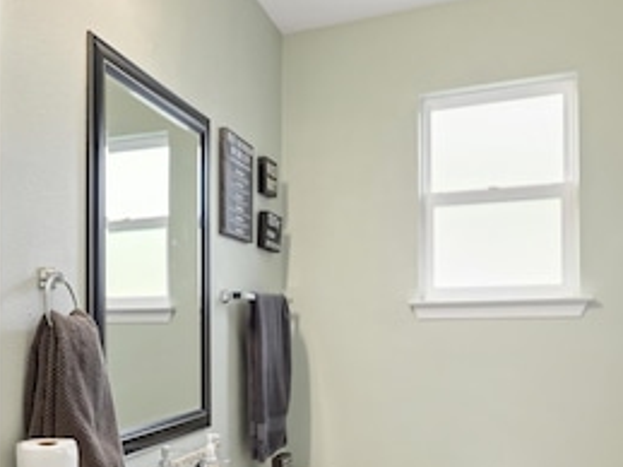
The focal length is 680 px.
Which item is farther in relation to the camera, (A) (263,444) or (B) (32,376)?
(A) (263,444)

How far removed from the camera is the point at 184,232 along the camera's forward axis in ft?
6.54

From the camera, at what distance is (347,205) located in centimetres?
294

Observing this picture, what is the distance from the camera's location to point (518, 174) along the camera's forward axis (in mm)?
2869

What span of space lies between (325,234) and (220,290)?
80 centimetres

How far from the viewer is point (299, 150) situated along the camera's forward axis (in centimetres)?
302

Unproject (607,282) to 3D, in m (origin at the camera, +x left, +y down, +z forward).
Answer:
(-1.03, 0.20, 2.70)

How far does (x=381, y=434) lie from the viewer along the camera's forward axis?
2799 millimetres

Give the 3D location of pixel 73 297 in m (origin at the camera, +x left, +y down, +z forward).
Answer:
(0.53, 0.14, 1.42)

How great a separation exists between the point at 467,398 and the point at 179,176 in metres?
1.48

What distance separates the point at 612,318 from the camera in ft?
8.80

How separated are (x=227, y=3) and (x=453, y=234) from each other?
1250 millimetres

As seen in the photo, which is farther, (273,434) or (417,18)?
(417,18)

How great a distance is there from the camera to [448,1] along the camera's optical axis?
2933 millimetres

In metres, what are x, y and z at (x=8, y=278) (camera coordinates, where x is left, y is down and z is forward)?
(0.58, 0.08, 1.22)

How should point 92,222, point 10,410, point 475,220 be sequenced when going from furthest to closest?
1. point 475,220
2. point 92,222
3. point 10,410

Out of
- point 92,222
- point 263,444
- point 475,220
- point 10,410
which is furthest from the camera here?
point 475,220

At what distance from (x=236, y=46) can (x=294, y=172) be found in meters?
0.66

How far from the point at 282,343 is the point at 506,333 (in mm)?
845

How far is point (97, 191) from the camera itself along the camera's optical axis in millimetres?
1522

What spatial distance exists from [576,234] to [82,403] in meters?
2.06

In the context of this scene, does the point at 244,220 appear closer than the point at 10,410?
No

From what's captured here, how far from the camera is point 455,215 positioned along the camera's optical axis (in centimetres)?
289
